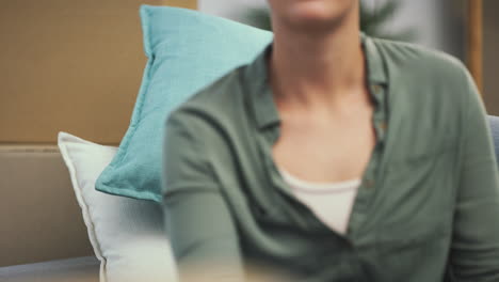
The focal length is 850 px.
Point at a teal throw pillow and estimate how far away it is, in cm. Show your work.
Location: (171, 84)
Edges: (113, 193), (213, 16)
Span in pixels = sqrt((213 - 113)**2 + (193 - 16)**2) = 203 px
Real span ~ 37.0 cm
Distance from the camera = focal length * real span / span in pixels = 850 * 37.0 / 203 = 154.9 cm
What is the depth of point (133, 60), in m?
1.996
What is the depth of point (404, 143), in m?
0.948
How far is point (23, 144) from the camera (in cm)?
186.0
